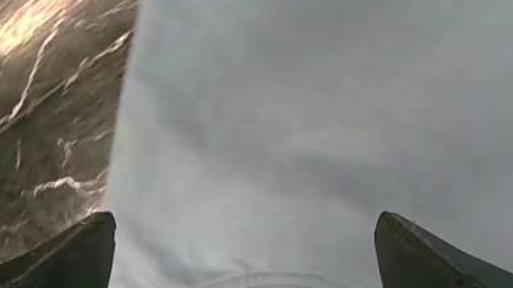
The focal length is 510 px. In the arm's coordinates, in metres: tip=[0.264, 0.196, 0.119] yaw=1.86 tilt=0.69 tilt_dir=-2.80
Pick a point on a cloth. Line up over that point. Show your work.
Cloth: pixel (410, 26)
Going straight down, the gripper lands at: (255, 153)
Gap right in the image: about 0.074 m
Gap up in the image: about 0.060 m
Image right, in the arm's axes = (cos(yaw), sin(yaw)) = (cos(1.86), sin(1.86)) = (-0.285, 0.958)
Image up, in the arm's axes = (-sin(yaw), cos(yaw)) = (-0.958, -0.285)
Move = gap right * image right + gap up * image up = 0.074 * (-0.285, 0.958) + 0.060 * (-0.958, -0.285) = (-0.079, 0.054) m
Goal = tip + move = (0.264, 0.196) + (-0.079, 0.054) = (0.185, 0.250) m
Length of the move = sqrt((-0.079)^2 + 0.054^2) = 0.096 m
Lined up before the move (within 0.02 m)? 0.096 >= 0.02, so no
